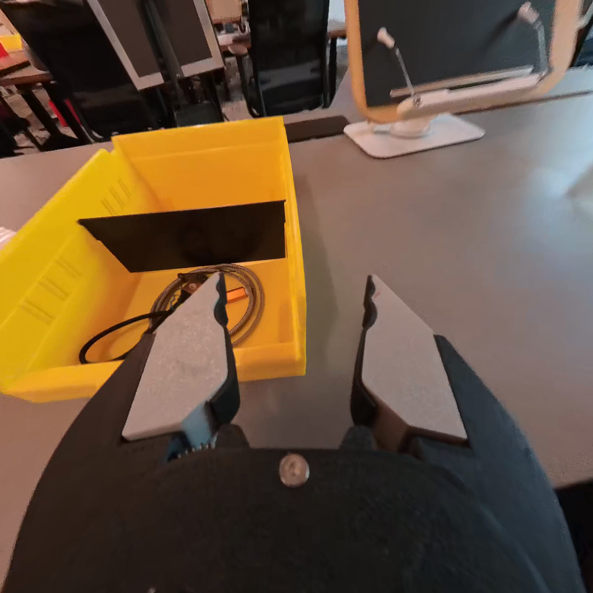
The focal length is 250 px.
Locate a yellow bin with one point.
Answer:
[282, 179]

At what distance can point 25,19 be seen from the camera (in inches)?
49.62

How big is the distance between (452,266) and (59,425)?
391 mm

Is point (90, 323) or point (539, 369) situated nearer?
point (539, 369)

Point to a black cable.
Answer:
(98, 337)

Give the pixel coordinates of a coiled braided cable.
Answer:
[253,301]

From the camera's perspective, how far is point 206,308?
0.101m

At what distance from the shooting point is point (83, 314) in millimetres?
220

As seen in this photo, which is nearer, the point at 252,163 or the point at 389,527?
the point at 389,527

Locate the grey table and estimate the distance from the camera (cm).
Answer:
(433, 256), 28.1 cm

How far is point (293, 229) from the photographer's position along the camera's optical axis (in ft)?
0.546

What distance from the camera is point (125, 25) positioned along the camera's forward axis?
1.830ft

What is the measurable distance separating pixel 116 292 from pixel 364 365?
0.281 m

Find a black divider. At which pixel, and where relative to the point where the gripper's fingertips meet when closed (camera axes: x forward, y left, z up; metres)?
(192, 237), offset (0.105, 0.107, 0.046)

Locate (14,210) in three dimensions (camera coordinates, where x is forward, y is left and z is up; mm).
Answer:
(422, 480, 146)

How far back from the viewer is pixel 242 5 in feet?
6.285

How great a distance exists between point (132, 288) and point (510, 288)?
1.301 ft

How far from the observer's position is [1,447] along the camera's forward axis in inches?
7.57

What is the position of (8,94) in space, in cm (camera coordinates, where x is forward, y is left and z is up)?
(213.0, 246.8, 172.8)

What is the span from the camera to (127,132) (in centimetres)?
182.7

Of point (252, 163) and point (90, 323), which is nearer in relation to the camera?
point (90, 323)

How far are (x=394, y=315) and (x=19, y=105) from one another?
3.947 m

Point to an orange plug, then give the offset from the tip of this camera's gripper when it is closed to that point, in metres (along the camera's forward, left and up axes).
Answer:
(237,294), offset (0.109, 0.062, -0.013)
